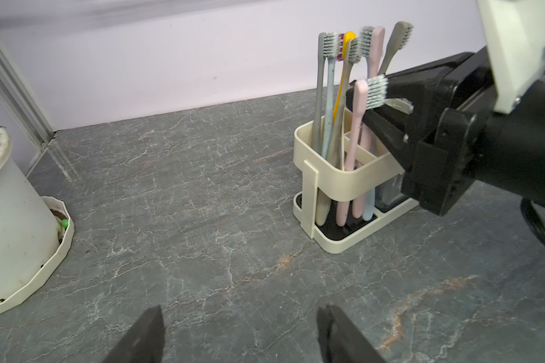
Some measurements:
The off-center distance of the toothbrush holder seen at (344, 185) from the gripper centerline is 9.6 cm right.
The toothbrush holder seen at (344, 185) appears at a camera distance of 23.5 cm.
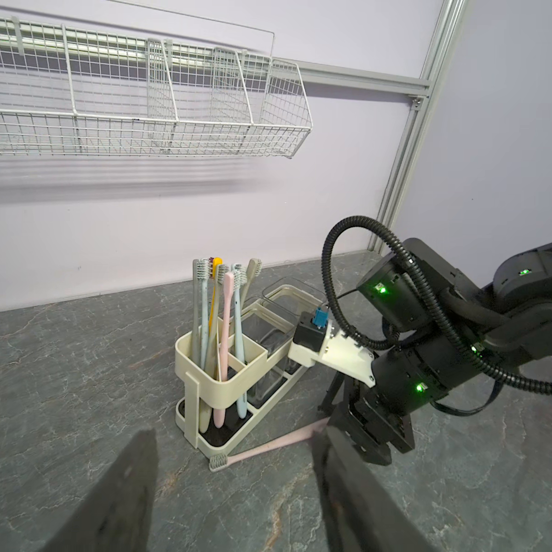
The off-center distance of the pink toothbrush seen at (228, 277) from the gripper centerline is 0.2 cm left.
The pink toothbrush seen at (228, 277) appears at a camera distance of 29.5 cm.
